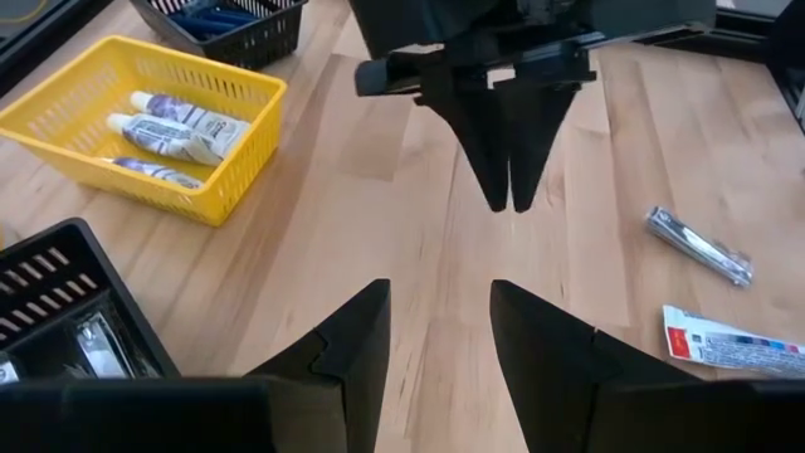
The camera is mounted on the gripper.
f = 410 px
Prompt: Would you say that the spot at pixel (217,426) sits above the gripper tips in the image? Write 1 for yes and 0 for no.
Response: 0.

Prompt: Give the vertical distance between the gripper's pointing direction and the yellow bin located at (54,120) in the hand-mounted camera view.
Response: To bring the jaws onto the yellow bin located at (54,120) vertically in the wrist view, the gripper should travel 3.2 cm up.

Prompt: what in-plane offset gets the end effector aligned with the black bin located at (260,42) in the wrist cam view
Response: Centering the claw on the black bin located at (260,42) means moving it 14.0 cm left and 9.0 cm up.

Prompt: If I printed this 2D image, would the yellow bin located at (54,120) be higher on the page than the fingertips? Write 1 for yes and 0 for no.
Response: 1.

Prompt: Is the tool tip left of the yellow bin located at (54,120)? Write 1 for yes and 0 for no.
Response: 0

